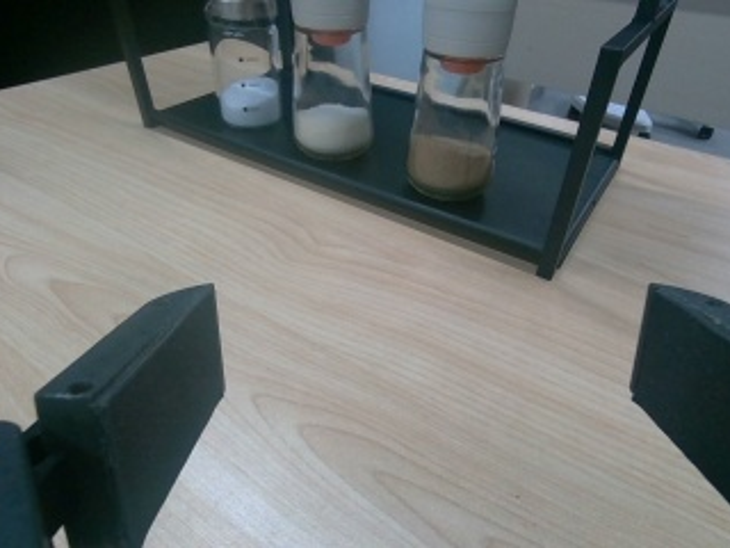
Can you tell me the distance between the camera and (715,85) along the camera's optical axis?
129.8 centimetres

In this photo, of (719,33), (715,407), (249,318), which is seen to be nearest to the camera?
(715,407)

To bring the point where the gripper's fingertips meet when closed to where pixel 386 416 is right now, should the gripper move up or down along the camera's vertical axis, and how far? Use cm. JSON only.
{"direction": "down", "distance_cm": 6.2}

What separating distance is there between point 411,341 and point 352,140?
0.703 ft

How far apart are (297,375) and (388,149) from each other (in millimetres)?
266

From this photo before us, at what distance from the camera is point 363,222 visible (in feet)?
1.25

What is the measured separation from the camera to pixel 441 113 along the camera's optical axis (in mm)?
343

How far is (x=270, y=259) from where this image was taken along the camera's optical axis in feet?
1.12

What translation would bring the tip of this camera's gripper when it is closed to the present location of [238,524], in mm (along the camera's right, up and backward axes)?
(-63, -93, -86)

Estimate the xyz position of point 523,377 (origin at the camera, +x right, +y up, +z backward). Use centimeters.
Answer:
(8.5, -5.5, -26.1)

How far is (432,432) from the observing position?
0.765 feet

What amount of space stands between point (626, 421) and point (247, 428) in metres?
0.18

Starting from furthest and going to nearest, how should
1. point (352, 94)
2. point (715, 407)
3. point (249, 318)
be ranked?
point (352, 94) > point (249, 318) > point (715, 407)

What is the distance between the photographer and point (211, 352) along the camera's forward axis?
0.10 m

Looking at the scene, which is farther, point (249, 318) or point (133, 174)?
point (133, 174)

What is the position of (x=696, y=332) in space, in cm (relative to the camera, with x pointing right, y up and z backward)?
(5.5, -1.0, -8.0)

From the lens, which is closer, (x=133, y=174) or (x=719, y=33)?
(x=133, y=174)

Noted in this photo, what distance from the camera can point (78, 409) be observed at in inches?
2.44

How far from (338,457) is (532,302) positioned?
0.16 meters

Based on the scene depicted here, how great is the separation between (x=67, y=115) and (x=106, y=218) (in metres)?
0.24

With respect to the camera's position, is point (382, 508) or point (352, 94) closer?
point (382, 508)

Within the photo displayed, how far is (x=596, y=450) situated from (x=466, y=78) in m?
0.24

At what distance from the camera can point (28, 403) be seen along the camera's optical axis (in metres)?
0.24

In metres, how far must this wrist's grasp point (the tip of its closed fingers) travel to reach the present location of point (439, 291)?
0.21

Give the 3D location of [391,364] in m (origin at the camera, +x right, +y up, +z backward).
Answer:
(0.015, -0.049, -0.268)

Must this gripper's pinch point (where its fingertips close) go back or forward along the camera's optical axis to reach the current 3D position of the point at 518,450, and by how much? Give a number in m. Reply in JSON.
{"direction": "forward", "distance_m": 0.114}

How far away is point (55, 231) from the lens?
0.36 meters
